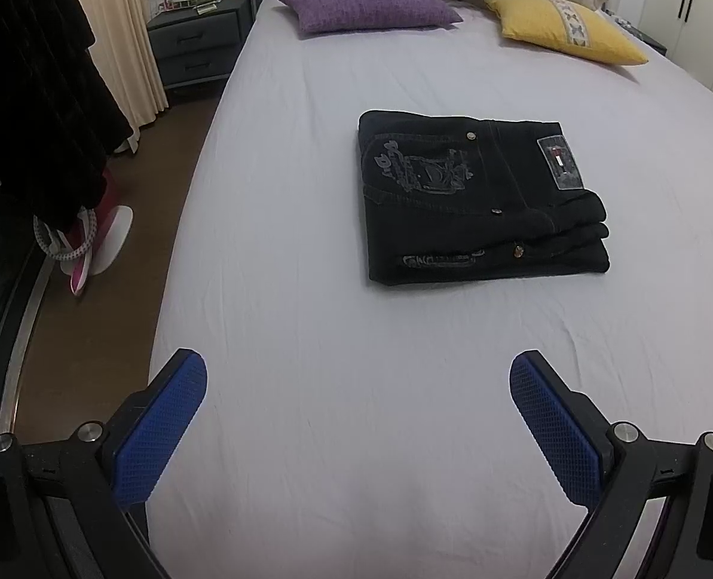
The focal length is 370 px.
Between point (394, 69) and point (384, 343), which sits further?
point (394, 69)

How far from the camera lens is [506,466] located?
175mm

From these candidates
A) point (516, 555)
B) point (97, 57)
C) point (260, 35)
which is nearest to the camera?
point (516, 555)

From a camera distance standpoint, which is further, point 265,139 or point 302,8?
point 302,8

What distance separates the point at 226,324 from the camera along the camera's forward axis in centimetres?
22.7

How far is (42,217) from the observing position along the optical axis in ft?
2.40

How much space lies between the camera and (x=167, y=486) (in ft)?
0.54

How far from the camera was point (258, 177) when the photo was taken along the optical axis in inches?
12.45

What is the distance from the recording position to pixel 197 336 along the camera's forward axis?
0.22 m

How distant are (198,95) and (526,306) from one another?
194.4 cm

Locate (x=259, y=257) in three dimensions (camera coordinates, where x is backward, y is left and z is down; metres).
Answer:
(-0.260, 0.070, -0.023)

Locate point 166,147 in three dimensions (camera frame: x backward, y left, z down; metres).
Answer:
(-1.392, 0.842, -0.605)

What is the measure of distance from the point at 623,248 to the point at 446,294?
0.19 m

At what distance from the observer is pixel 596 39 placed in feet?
2.08

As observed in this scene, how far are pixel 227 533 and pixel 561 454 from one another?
0.16 metres

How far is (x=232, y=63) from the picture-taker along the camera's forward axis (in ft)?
4.80

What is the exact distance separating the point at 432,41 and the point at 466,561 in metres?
0.78

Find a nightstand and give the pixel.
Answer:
[196, 36]

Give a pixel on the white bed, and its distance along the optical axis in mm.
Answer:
(370, 400), 200 mm
